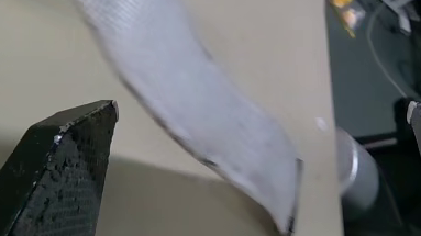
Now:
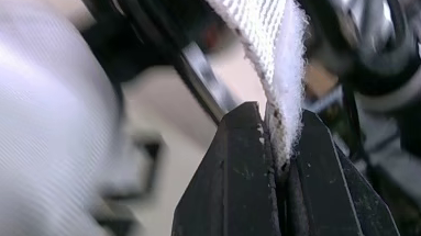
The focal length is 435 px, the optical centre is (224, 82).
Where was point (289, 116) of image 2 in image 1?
moved
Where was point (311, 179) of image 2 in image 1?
on the gripper
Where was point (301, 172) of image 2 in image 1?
on the gripper
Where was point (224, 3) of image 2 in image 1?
moved
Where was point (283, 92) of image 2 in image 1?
moved
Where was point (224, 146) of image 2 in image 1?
on the gripper
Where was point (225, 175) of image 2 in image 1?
on the gripper
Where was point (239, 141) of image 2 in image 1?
on the gripper
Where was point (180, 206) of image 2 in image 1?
on the gripper
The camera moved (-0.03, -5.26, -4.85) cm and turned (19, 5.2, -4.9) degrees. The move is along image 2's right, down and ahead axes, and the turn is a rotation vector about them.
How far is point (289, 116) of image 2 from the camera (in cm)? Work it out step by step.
In image 1: it moved, so can't triangulate
Depth by eye ≈ 7.3 cm
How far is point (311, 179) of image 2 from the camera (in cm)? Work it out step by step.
In image 1: it moves with the camera, so can't triangulate
Depth by eye ≈ 6.7 cm
